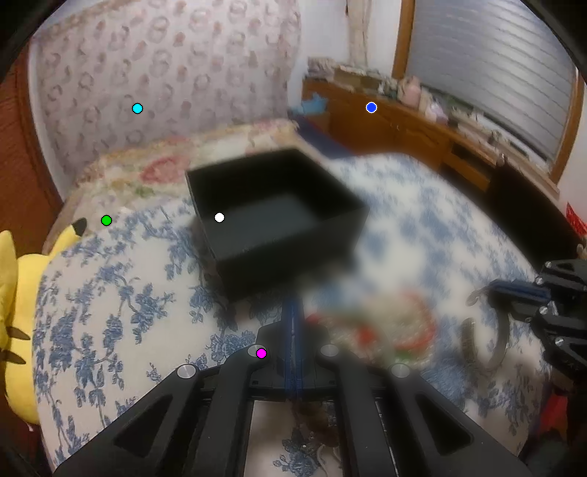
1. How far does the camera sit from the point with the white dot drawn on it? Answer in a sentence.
In camera coordinates, the point with the white dot drawn on it has a depth of 0.238 meters.
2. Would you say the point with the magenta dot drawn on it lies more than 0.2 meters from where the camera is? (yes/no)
No.
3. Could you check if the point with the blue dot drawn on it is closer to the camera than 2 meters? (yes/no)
Yes.
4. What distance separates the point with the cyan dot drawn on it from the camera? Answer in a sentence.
From the lens, the point with the cyan dot drawn on it is about 1.206 meters away.
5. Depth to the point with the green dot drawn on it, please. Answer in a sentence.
The point with the green dot drawn on it sits 0.582 meters from the camera.
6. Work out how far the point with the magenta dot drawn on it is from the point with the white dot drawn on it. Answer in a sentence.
Between the point with the magenta dot drawn on it and the point with the white dot drawn on it, the distance is 0.189 meters.
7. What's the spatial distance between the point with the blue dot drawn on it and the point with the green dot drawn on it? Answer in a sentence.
In the real scene, the point with the blue dot drawn on it and the point with the green dot drawn on it are separated by 1.669 meters, point to point.
